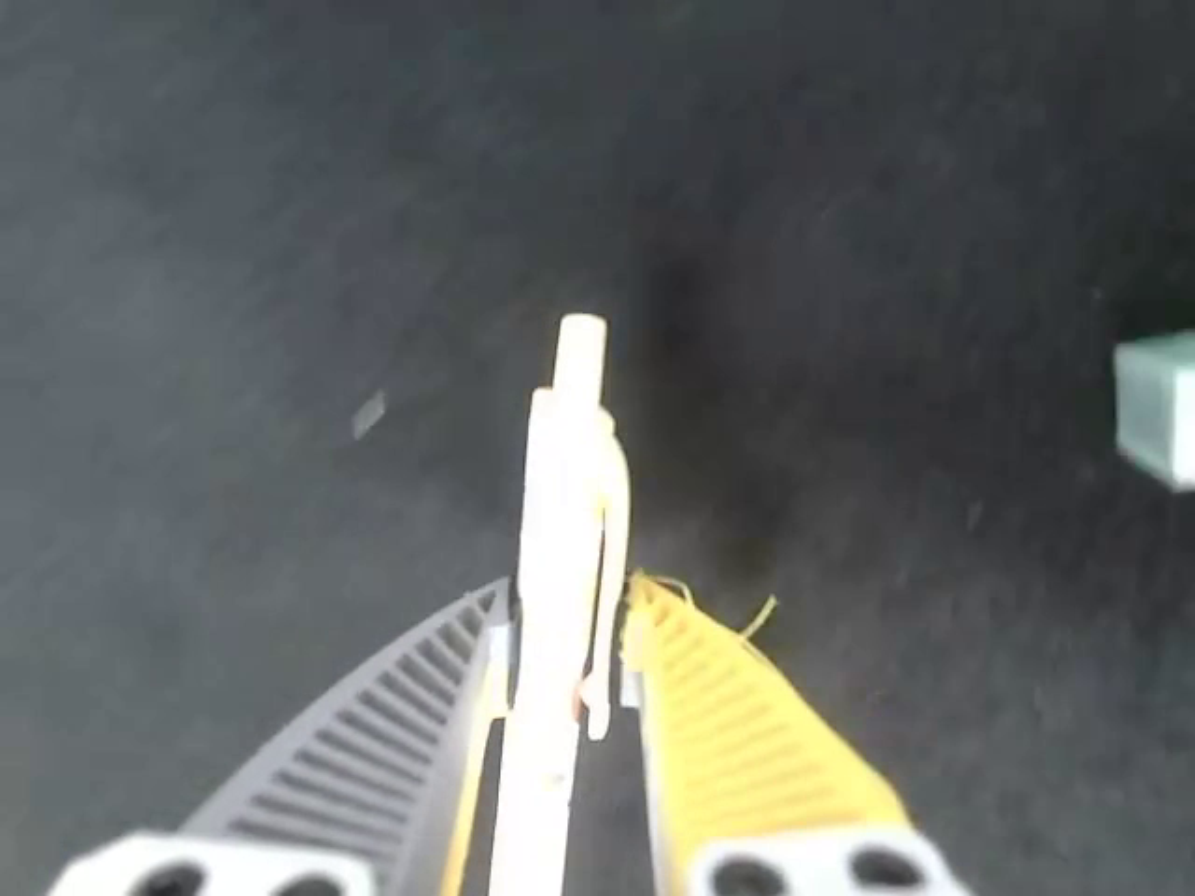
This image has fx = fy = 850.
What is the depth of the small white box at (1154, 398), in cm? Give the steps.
Physical size ≈ 1.9 cm
Edges: (1154, 338), (1154, 475)
Size in the image = 475 - 338 = 137 px
Depth = focal length * physical size / size in the image = 850 * 1.9 / 137 = 11.8 cm
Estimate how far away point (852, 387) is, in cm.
12.8
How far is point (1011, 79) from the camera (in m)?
0.110
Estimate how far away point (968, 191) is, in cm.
11.6
